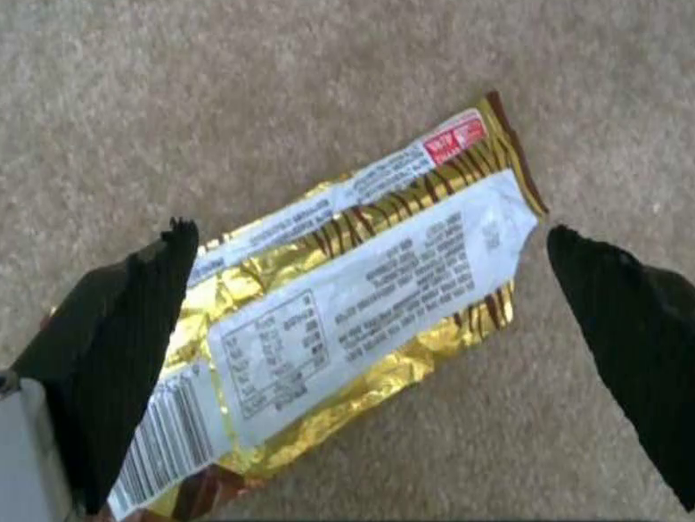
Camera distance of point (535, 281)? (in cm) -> 19.3 cm
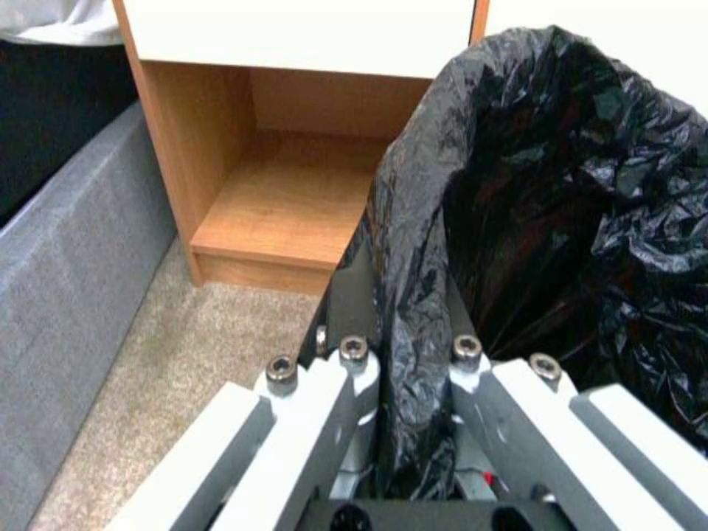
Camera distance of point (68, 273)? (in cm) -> 42.2 cm
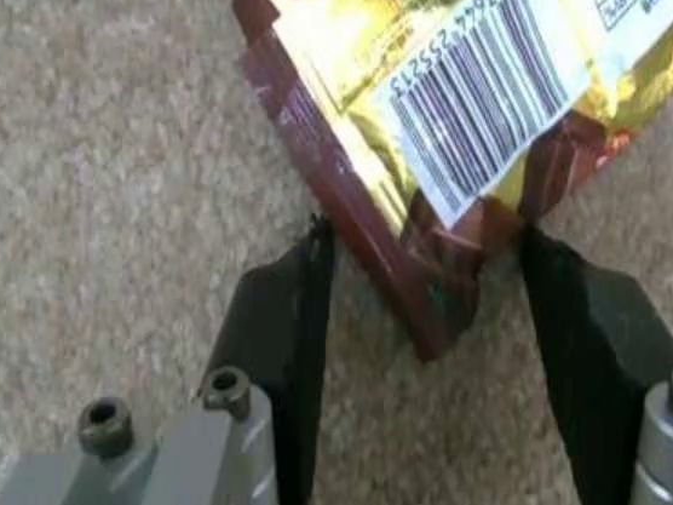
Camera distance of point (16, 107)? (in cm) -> 13.1 cm
